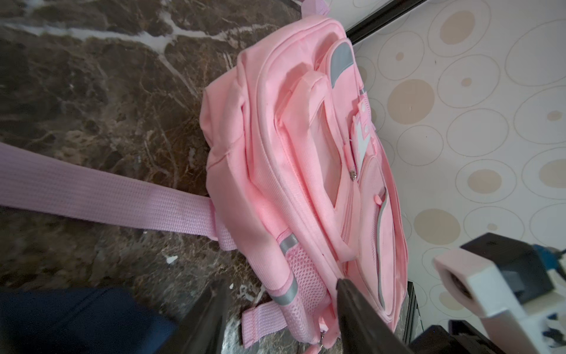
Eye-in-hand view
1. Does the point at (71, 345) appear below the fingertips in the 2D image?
Yes.
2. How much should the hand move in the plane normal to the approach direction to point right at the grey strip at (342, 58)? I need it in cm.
Right: 7.6cm and up: 9.9cm.
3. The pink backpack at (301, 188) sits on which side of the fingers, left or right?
Right.
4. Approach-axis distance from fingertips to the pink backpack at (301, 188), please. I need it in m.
0.054m.
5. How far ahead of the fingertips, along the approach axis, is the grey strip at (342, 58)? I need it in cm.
21.4cm.
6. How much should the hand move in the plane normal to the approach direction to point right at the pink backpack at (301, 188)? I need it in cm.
Right: 1.4cm and up: 2.0cm.
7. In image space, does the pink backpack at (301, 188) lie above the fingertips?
Yes.
